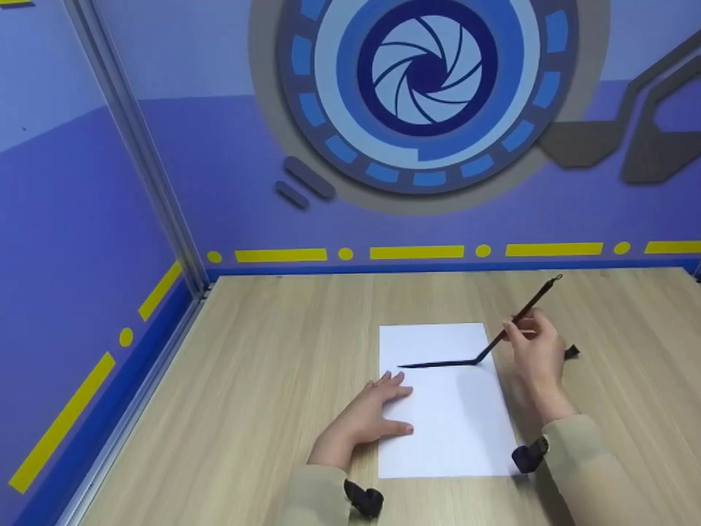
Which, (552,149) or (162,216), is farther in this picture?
(162,216)

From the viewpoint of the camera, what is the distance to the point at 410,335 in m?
0.767

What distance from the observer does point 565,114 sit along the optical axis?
679mm

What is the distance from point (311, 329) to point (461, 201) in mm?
419

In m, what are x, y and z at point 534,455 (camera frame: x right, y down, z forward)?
(0.242, 0.253, 0.491)

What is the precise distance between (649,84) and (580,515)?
2.267ft

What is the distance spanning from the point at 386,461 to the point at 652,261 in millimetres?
763

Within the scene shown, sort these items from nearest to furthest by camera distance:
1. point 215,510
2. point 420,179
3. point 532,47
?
1. point 215,510
2. point 532,47
3. point 420,179

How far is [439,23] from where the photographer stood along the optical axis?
612 mm

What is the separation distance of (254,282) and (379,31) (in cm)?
60.5

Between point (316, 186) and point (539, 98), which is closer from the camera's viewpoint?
point (539, 98)

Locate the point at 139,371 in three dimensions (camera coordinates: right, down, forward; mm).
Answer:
(-411, 213, 803)

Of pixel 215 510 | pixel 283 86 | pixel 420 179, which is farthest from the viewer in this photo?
pixel 420 179

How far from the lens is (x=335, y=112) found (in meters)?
0.723

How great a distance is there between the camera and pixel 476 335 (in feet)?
2.472

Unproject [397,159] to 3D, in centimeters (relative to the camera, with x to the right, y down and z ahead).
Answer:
(9.5, -20.8, 76.5)

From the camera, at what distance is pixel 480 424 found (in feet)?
1.965

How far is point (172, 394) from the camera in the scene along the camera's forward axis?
71.4 centimetres

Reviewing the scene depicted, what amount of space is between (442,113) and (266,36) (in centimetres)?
33.0

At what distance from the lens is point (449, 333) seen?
0.764m

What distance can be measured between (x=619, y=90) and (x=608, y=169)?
0.521 feet

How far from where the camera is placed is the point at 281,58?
676mm

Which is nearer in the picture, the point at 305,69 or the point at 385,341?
the point at 305,69
